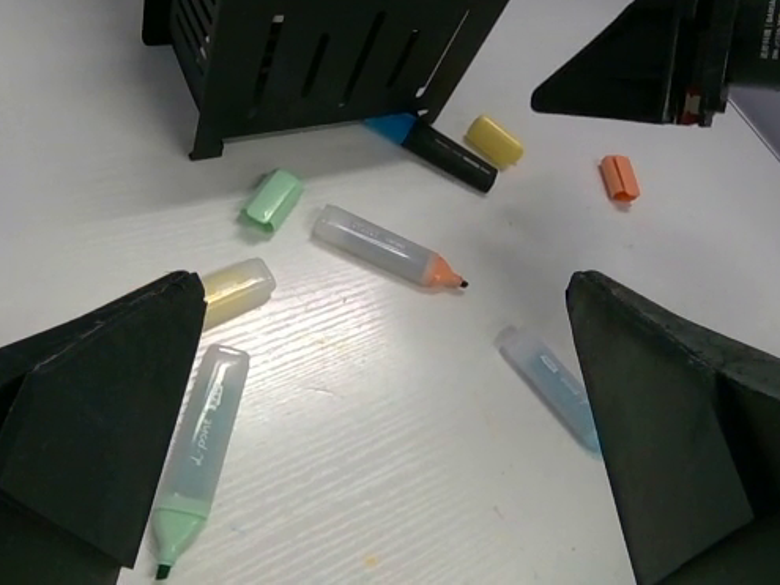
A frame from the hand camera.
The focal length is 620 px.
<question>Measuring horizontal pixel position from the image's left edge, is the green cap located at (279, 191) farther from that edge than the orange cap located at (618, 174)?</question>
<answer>No</answer>
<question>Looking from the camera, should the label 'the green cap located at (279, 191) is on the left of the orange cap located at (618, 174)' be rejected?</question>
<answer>No</answer>
